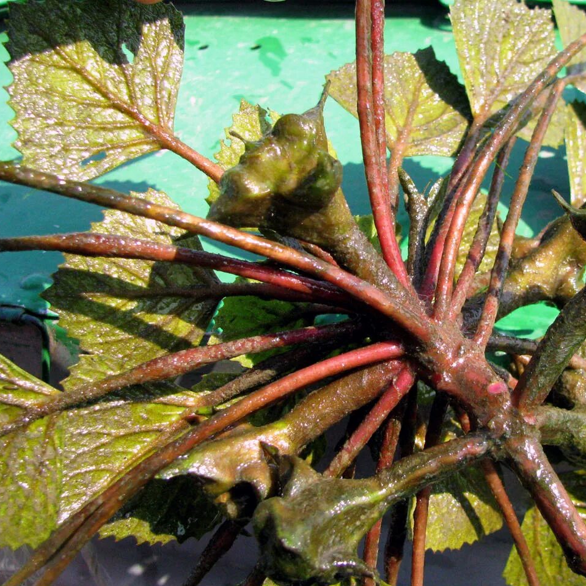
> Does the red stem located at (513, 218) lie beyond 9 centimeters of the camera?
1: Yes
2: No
1: Yes
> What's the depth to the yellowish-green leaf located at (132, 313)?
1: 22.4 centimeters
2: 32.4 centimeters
1: 22.4 centimeters
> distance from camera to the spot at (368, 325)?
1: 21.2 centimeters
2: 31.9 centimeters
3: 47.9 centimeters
1: 21.2 centimeters
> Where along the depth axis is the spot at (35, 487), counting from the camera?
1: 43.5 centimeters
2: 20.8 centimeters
2: 20.8 centimeters
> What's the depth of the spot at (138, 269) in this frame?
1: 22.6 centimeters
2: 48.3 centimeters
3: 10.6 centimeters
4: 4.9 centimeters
1: 22.6 centimeters
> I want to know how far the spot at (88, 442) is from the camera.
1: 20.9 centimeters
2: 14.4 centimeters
1: 20.9 centimeters
